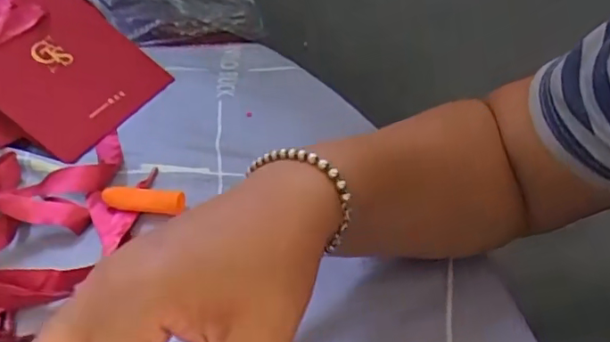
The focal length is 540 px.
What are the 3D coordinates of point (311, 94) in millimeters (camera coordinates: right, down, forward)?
(6, -72, 510)

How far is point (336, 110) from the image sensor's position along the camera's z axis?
1.655 feet

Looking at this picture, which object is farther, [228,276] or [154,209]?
[154,209]

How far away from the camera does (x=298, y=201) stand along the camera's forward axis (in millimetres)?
216

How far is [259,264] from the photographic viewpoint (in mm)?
194

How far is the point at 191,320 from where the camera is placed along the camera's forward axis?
18.3 centimetres

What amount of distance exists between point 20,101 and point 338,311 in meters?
0.366

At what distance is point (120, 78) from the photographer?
20.16 inches

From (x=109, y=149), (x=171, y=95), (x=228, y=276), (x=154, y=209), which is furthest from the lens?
(x=171, y=95)

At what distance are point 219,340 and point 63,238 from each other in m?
0.253

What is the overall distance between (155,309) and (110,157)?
0.306m

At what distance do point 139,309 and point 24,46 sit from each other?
39.3 cm

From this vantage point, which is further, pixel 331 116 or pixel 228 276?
pixel 331 116

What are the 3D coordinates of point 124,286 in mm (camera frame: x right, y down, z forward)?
(-59, 38, 176)

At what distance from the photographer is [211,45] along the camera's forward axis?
575mm

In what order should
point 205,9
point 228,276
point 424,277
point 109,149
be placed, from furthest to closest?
point 205,9
point 109,149
point 424,277
point 228,276

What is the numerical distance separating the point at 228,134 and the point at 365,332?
0.709ft

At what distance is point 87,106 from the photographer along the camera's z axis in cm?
51.3

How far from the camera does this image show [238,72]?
536 millimetres

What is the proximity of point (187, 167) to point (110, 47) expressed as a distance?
0.164m

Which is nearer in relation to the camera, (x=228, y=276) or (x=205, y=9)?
(x=228, y=276)

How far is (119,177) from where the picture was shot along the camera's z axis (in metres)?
0.437

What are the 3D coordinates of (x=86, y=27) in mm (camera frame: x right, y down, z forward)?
(-209, -138, 515)
